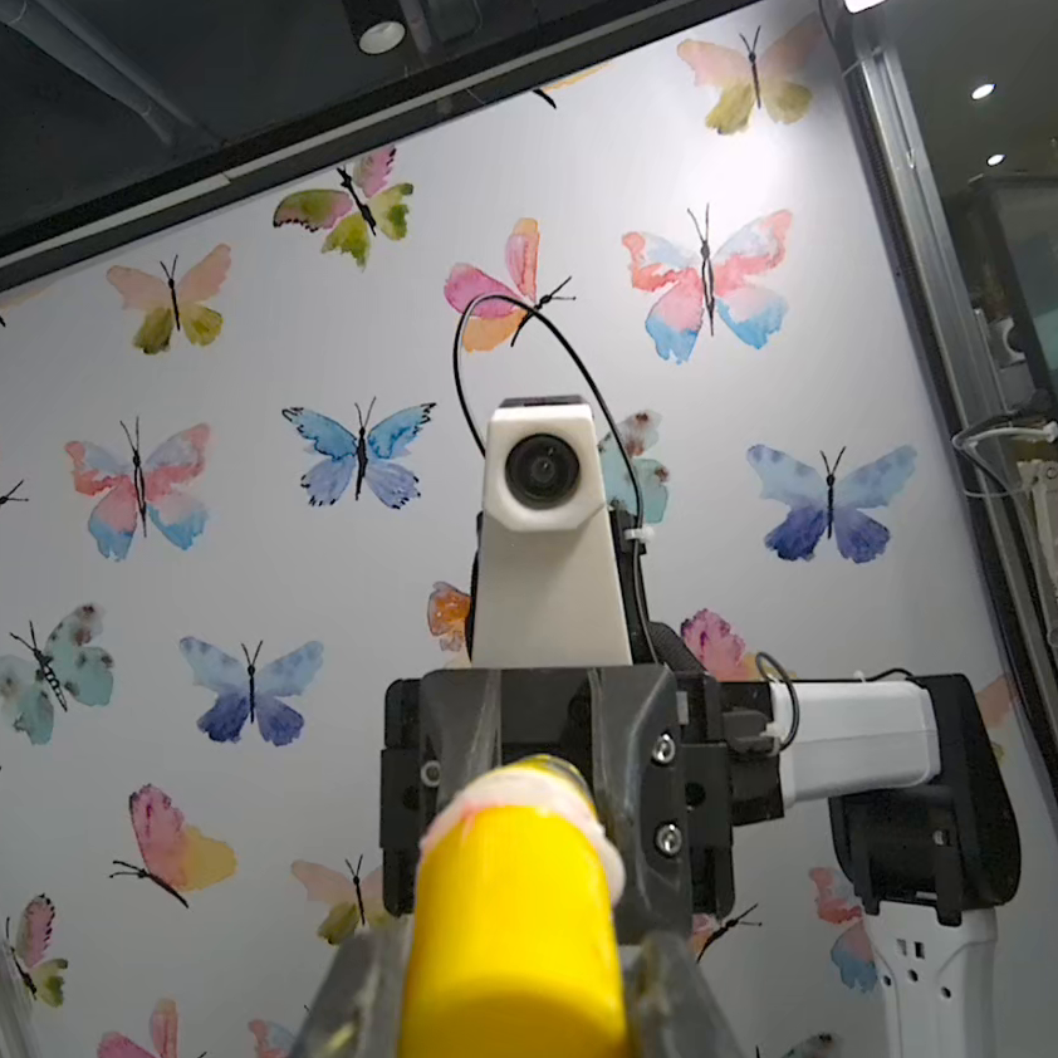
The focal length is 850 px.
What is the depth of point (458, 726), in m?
0.221
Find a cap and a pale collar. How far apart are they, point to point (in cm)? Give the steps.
Cap: at (513, 1013), depth ≈ 7.8 cm
Pale collar: at (513, 799), depth ≈ 10.3 cm
Offset in the image plane ≈ 1.0 cm
Depth offset = 10.3 - 7.8 = 2.5 cm
Straight-line distance = √(offset in the image plane² + depth offset²) = √(1.0² + 2.5²) = 2.7 cm
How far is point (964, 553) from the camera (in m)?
0.746
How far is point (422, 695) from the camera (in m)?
0.232
